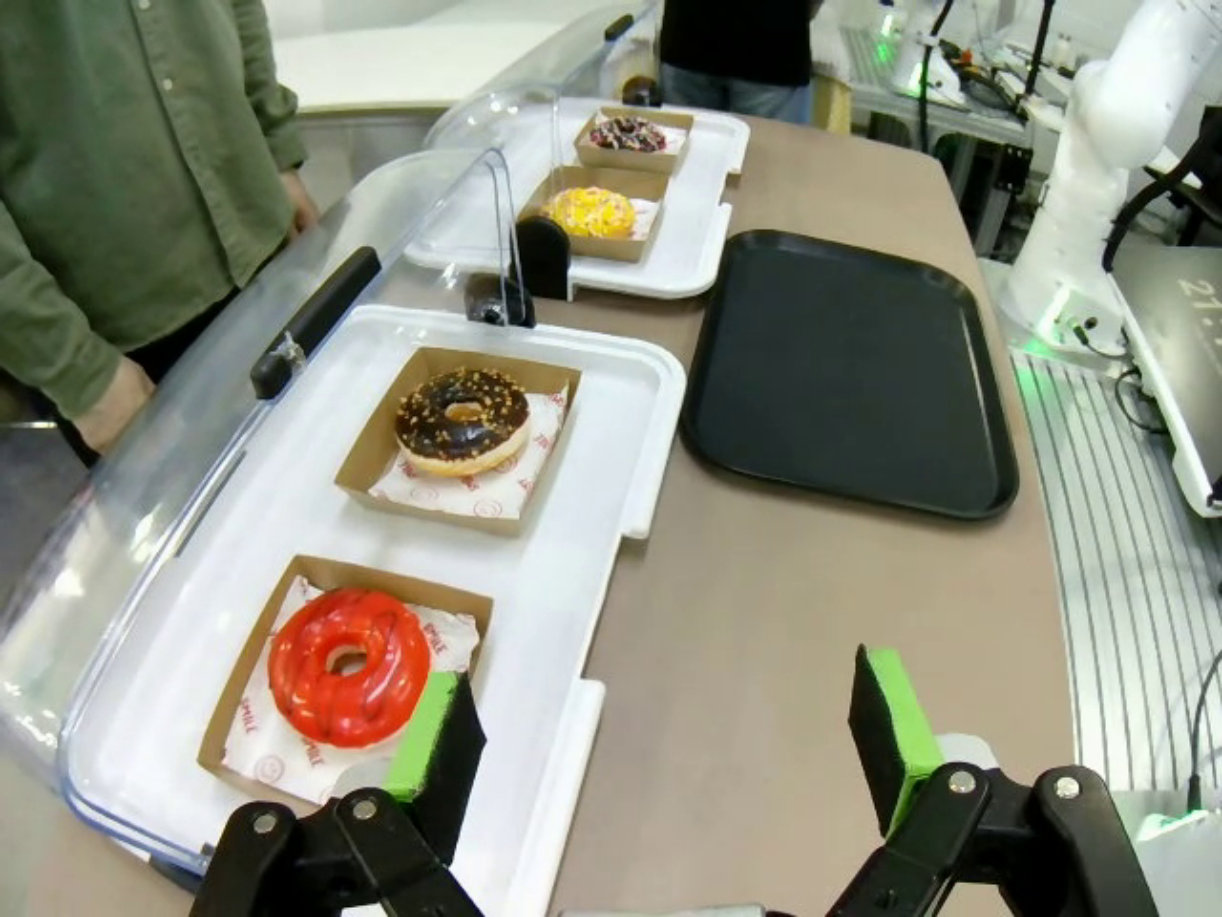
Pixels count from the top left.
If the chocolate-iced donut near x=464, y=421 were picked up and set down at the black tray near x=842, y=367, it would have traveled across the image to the right.
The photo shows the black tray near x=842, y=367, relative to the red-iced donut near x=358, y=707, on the right.
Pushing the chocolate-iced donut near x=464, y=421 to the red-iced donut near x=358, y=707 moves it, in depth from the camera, closer
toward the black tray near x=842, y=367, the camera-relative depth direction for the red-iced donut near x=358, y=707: farther
